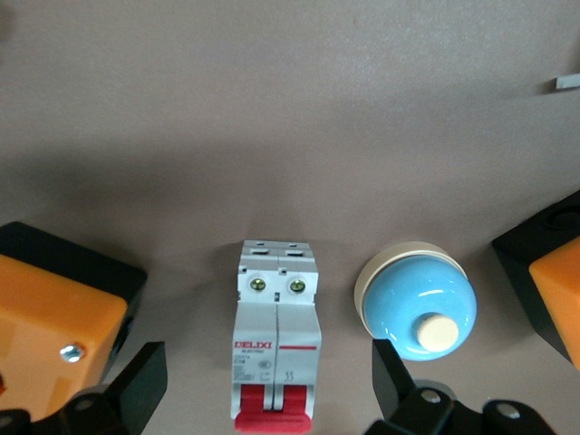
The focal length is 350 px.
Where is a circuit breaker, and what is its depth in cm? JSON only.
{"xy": [276, 348], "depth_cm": 13.9}
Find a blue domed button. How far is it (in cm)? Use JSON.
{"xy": [417, 303], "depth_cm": 17.0}
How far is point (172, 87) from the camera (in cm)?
16.9
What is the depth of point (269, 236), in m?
0.194
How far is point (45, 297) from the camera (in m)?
0.144
